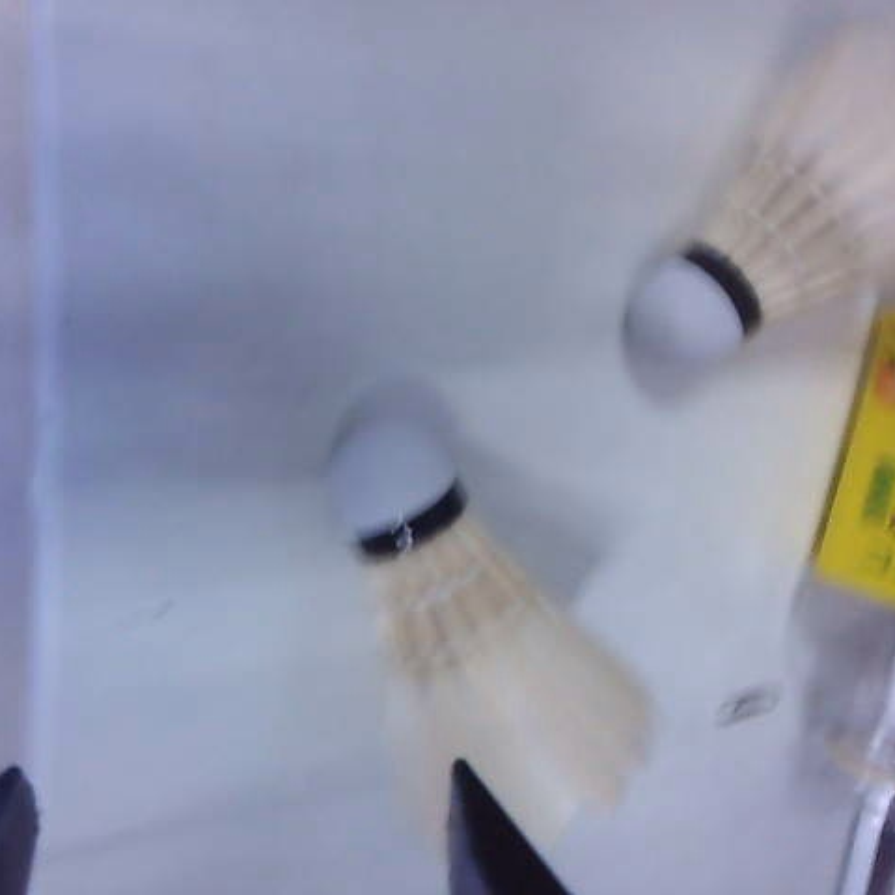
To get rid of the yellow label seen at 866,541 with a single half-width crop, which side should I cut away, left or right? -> Right.
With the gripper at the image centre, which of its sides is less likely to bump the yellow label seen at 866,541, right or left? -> Left.
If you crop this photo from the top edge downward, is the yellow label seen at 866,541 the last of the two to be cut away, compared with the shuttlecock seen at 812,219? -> Yes.
